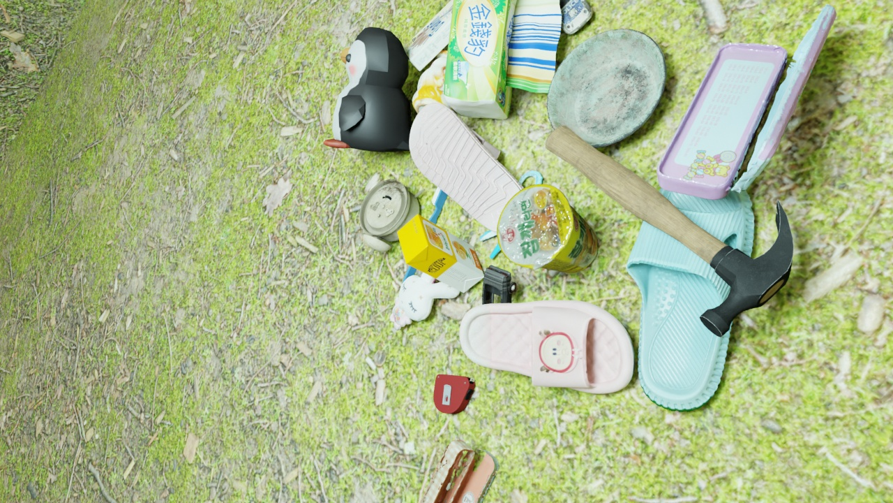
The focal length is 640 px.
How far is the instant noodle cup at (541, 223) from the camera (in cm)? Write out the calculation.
Opposite edges: (496, 234), (596, 235)
Real span ≈ 12.0 cm
Span in pixels = √((596 − 496)² + (235 − 234)²) = 100 px
Depth = focal length × real span / span in pixels = 640 × 12.0 / 100 = 76.8 cm
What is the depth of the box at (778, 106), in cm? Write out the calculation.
Opposite edges: (829, 4), (735, 191)
Real span ≈ 21.1 cm
Span in pixels = √((829 − 735)² + (191 − 4)²) = 209 px
Depth = focal length × real span / span in pixels = 640 × 21.1 / 209 = 64.6 cm
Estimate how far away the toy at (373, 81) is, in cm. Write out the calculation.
Opposite edges: (370, 27), (370, 151)
Real span ≈ 19.2 cm
Span in pixels = 151 − 27 = 124 px
Depth = focal length × real span / span in pixels = 640 × 19.2 / 124 = 99.1 cm
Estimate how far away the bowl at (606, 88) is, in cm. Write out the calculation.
Opposite edges: (549, 87), (664, 87)
Real span ≈ 14.5 cm
Span in pixels = 664 − 549 = 115 px
Depth = focal length × real span / span in pixels = 640 × 14.5 / 115 = 80.7 cm
